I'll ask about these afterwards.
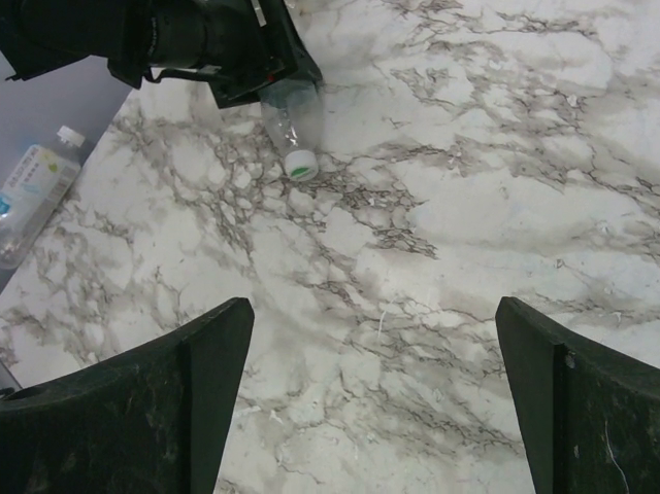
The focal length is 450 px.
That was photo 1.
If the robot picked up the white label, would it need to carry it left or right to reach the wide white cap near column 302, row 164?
right
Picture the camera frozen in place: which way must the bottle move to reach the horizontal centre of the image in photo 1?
right
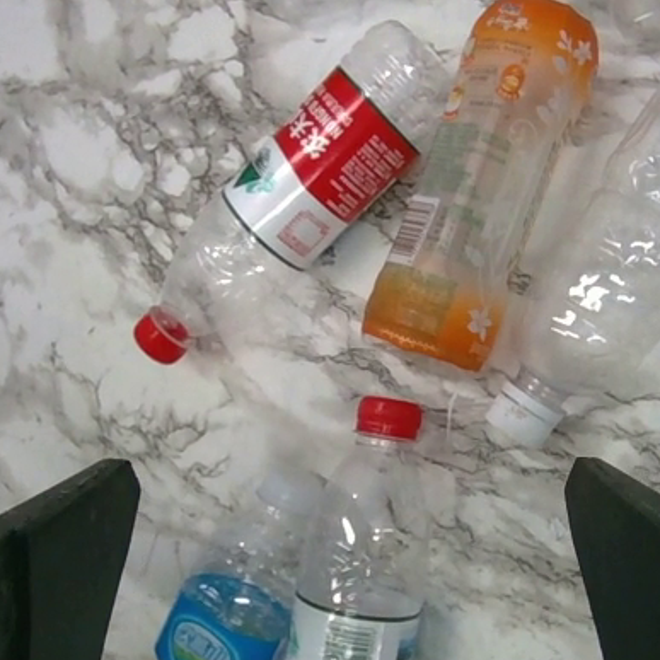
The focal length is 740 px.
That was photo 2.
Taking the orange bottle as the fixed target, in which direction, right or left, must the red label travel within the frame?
right
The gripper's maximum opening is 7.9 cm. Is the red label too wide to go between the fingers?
no
